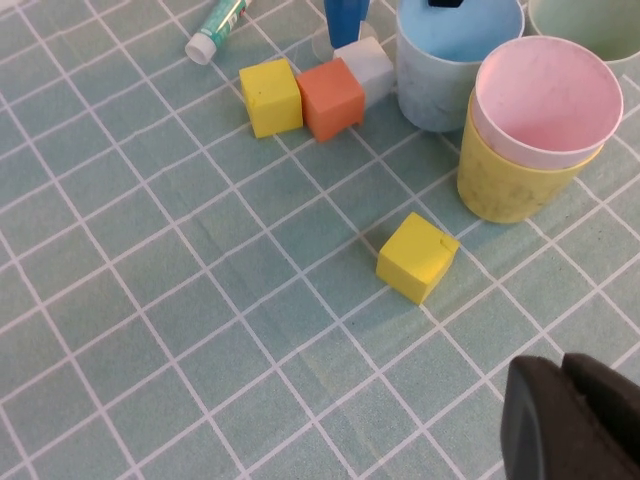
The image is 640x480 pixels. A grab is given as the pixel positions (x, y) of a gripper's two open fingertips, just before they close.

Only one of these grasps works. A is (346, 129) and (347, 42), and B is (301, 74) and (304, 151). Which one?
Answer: B

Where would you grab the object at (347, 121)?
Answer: [[302, 160], [303, 68]]

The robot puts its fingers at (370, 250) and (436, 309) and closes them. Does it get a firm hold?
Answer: Yes

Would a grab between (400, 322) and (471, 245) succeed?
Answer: No

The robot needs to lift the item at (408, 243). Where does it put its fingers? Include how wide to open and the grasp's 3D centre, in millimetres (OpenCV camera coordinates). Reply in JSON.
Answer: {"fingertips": [[377, 240], [452, 293]], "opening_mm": 59, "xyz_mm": [58, 12, 386]}

